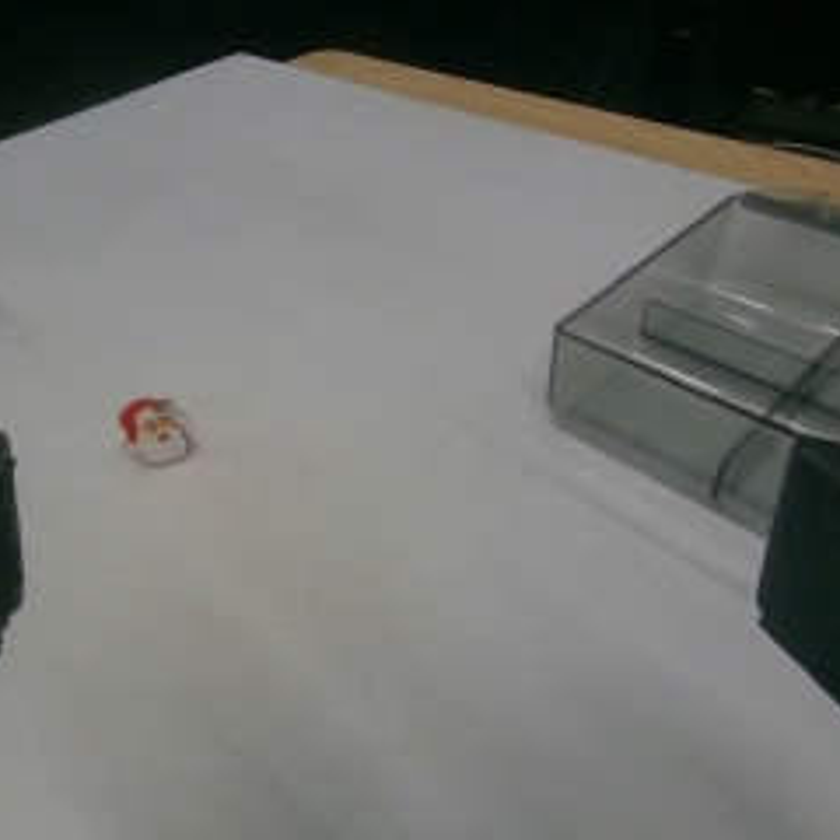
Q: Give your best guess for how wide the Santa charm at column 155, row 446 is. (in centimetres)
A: 2.0 centimetres
